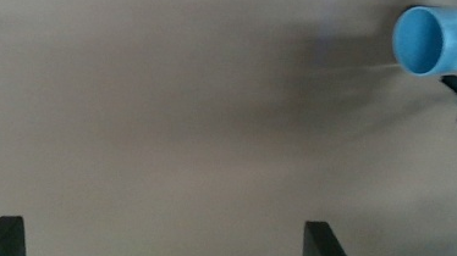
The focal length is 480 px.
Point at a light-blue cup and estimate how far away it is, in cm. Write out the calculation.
Location: (436, 39)
Endpoints: (449, 9), (449, 71)
Apparent size = 71 - 9 = 62 px
Actual size ≈ 6.9 cm
Distance from the camera = focal length × actual size / apparent size = 480 × 6.9 / 62 = 53.4 cm
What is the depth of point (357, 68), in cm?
58.1
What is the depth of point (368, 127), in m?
0.62
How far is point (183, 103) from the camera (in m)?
0.55
